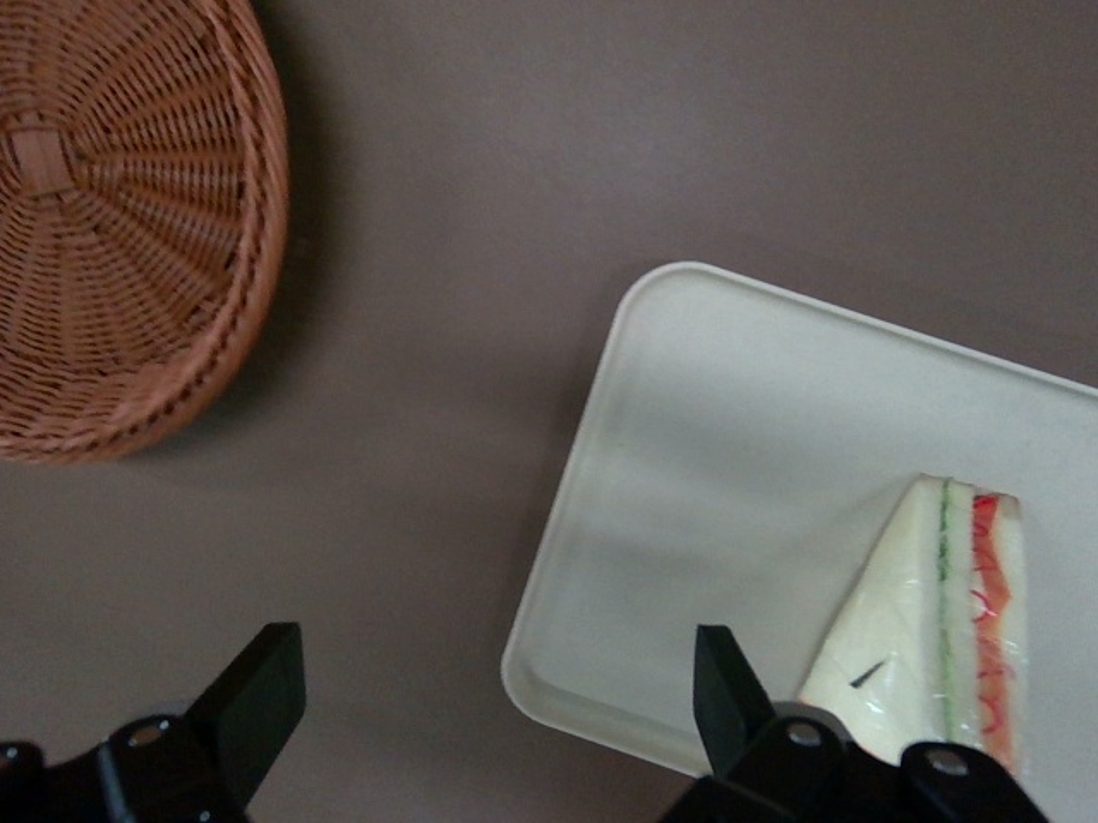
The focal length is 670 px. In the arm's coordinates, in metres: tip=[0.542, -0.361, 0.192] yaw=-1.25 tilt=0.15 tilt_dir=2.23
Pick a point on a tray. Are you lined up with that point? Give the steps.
Tray: at (721, 465)
Spot straight below the gripper: (579, 442)
Error right in the image: about 0.072 m
Error up in the image: about -0.010 m
Image right, in the arm's axes = (cos(yaw), sin(yaw)) = (cos(-1.25), sin(-1.25)) = (0.315, -0.949)
Image up, in the arm's axes = (-sin(yaw), cos(yaw)) = (0.949, 0.315)
Move = error right * image right + error up * image up = 0.072 * (0.315, -0.949) + (-0.010) * (0.949, 0.315) = (0.013, -0.071) m
Target = tip + move = (0.542, -0.361) + (0.013, -0.071) = (0.555, -0.432) m
Length of the move = sqrt(0.013^2 + (-0.071)^2) = 0.072 m
Lined up (within 0.02 m)? 0.072 >= 0.02, so no
